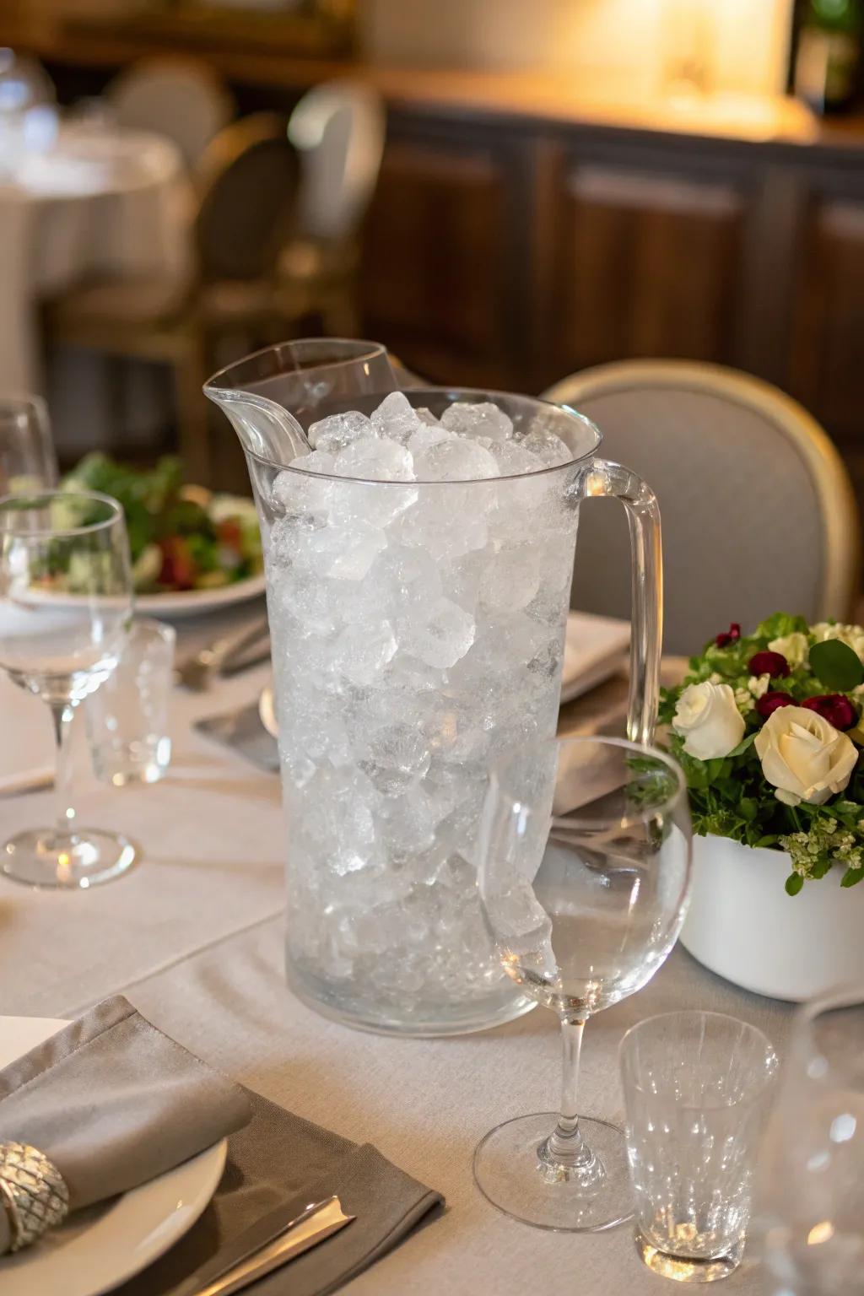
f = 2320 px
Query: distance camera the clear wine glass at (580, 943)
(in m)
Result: 0.845 m
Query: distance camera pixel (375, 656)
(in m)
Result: 0.901 m
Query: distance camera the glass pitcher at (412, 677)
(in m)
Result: 0.899 m
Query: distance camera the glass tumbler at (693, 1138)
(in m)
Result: 0.825 m
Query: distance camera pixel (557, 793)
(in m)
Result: 0.830 m
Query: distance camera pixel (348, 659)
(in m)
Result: 0.908 m
